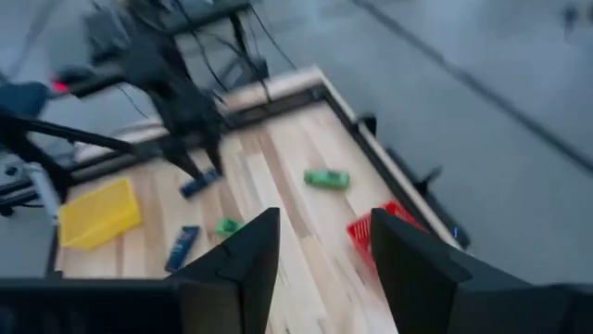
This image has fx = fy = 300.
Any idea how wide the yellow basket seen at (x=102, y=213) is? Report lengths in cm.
The yellow basket seen at (x=102, y=213) is approximately 11.0 centimeters in width.
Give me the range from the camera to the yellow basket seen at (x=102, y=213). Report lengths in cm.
The distance between the lens and the yellow basket seen at (x=102, y=213) is 66.6 centimeters.
